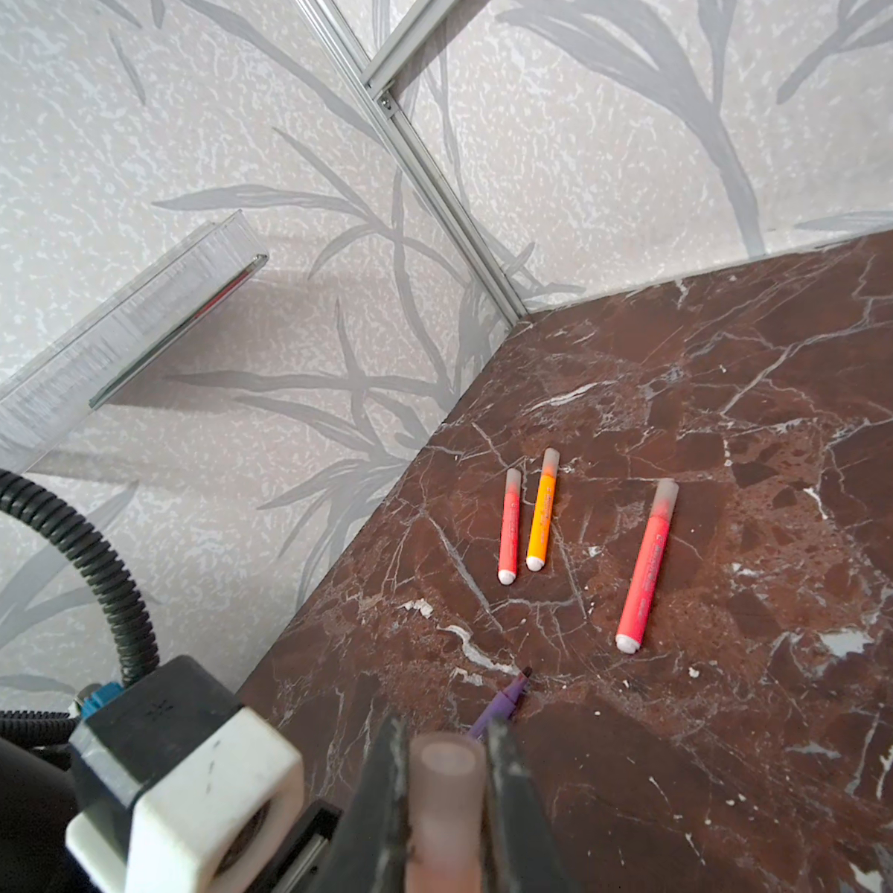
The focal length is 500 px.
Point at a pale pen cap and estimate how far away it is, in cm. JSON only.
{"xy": [443, 772], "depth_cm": 7.6}
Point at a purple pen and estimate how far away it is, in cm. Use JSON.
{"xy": [502, 701], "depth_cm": 36.1}
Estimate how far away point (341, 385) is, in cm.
74.8
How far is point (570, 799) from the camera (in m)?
0.301
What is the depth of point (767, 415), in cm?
39.3
